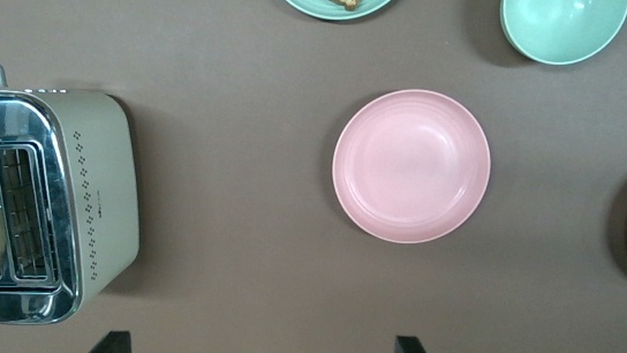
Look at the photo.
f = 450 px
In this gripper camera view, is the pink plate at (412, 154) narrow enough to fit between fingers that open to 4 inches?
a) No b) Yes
a) No
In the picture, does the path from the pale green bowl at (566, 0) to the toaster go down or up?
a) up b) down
b) down
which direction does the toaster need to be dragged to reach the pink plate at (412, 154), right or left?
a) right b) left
a) right
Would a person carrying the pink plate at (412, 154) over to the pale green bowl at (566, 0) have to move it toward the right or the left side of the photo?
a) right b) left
a) right
